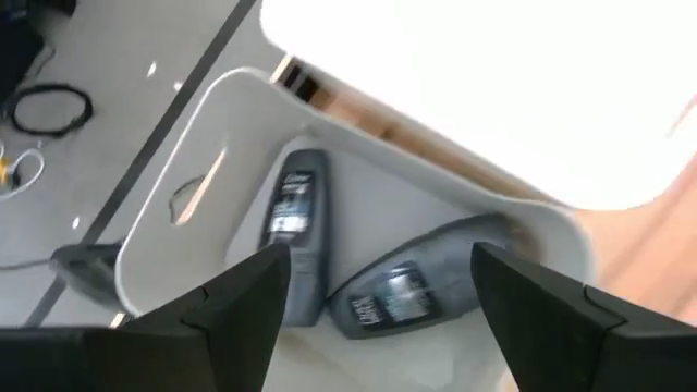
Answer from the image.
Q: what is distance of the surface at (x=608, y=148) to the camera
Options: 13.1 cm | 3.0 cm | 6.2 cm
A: 13.1 cm
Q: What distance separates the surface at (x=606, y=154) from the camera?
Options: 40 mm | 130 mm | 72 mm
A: 130 mm
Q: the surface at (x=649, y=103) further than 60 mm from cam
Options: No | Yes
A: Yes
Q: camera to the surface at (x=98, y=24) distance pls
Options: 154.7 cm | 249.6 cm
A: 154.7 cm
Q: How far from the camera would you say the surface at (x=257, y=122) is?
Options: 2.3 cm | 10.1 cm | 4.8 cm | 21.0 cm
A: 21.0 cm
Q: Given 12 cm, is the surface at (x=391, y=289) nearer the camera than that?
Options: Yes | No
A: No
